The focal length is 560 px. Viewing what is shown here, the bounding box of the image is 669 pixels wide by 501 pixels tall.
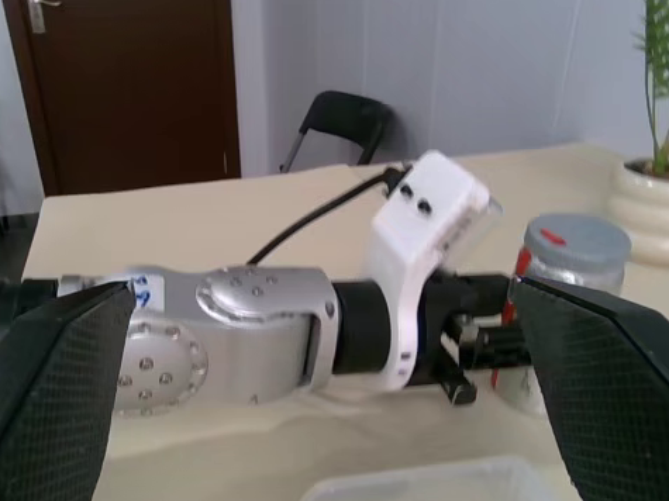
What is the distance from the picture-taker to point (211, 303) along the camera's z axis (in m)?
0.23

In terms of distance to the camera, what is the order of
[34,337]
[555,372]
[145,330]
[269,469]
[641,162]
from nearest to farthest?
[34,337], [555,372], [145,330], [269,469], [641,162]

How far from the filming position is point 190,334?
217 millimetres

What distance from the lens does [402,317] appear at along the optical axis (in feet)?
0.81

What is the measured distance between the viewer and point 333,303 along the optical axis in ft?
0.79

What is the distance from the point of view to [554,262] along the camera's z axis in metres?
0.28

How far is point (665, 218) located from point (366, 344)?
14.91 inches

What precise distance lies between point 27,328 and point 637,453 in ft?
0.26

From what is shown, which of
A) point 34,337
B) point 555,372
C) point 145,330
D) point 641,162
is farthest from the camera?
point 641,162

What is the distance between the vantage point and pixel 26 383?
6.0cm

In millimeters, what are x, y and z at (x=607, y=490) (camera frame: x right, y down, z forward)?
(37, 33, 78)

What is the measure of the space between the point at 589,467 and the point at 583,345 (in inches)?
0.70

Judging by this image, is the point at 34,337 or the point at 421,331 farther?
the point at 421,331

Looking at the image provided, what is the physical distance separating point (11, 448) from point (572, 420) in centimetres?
7.7

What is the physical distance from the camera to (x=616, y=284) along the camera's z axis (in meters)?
0.28

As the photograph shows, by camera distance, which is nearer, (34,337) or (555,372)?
(34,337)

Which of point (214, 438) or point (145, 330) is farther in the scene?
point (214, 438)

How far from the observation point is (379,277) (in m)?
0.26

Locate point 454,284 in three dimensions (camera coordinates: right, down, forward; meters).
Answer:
(0.055, 0.016, 0.262)

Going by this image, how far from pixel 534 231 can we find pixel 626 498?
0.23 metres

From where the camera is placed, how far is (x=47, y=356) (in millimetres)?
65

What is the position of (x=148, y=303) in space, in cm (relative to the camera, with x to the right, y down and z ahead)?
(-7.4, 2.1, 21.6)

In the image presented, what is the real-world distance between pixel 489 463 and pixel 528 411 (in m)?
0.10
